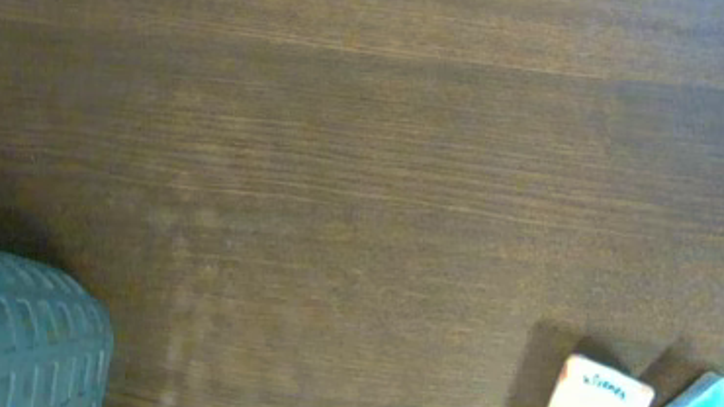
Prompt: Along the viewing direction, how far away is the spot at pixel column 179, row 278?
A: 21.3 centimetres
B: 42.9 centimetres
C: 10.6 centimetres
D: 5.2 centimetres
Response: B

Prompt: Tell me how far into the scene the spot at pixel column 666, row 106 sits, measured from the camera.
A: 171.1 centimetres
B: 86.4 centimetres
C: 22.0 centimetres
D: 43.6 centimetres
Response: D

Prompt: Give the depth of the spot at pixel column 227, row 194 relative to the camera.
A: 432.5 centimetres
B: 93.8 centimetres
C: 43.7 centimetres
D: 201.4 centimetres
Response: C

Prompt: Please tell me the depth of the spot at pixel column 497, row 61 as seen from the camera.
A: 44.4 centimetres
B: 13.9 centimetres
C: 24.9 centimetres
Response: A

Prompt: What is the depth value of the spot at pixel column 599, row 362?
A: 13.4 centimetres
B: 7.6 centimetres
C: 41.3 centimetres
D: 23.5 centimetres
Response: C

